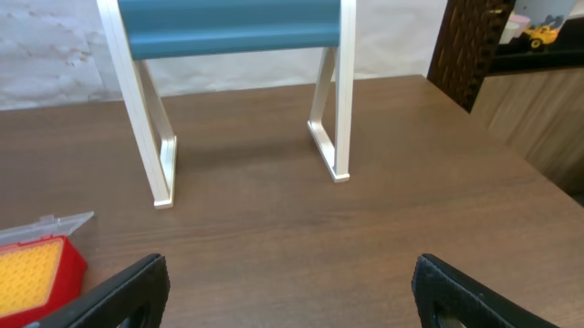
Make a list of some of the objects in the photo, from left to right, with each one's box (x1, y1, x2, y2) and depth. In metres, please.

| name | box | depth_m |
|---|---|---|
| clear plastic lid | [0, 211, 94, 246] | 0.418 |
| red and yellow box | [0, 236, 87, 328] | 0.309 |

